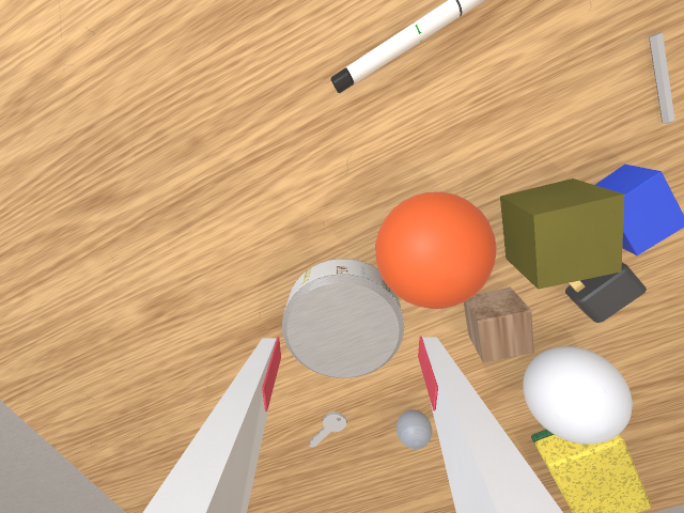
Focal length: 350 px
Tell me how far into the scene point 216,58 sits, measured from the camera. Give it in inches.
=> Roughly 8.3in.
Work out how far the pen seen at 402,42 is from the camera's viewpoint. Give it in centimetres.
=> 19.7cm, roughly.
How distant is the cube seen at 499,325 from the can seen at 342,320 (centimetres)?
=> My estimate is 10.5cm.
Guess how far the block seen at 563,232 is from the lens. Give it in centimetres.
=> The depth is 19.9cm.
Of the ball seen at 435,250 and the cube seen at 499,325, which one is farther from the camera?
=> The cube lies farther out.
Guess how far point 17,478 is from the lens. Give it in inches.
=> That's 54.6in.
